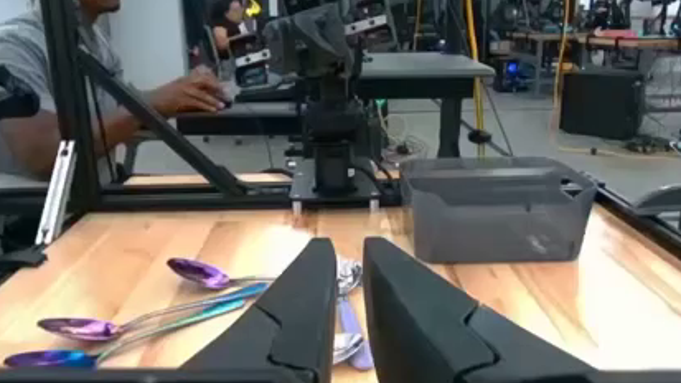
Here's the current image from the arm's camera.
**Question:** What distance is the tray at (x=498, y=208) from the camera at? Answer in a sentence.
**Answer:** The tray at (x=498, y=208) sits about 56.8 cm away.

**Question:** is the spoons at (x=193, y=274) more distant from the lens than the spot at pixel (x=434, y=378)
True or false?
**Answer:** true

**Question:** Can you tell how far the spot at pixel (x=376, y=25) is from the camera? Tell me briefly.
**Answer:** Roughly 55.6 cm.

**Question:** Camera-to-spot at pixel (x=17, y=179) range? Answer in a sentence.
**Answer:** I'd say 81.8 cm.

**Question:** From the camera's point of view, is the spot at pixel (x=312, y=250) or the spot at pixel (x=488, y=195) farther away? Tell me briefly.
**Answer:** Farther: the spot at pixel (x=488, y=195)

